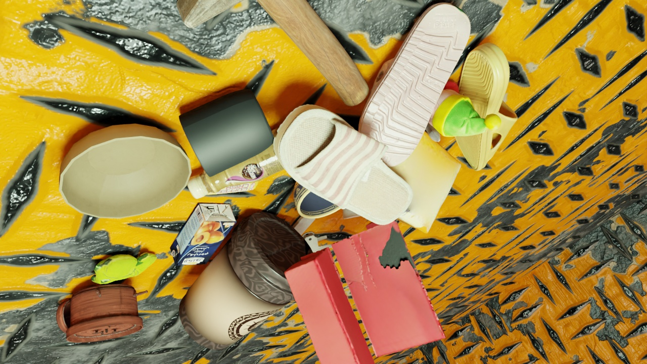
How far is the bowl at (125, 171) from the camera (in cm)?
58.3
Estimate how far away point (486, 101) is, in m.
0.761
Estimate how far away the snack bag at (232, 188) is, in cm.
72.9
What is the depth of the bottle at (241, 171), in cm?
67.4
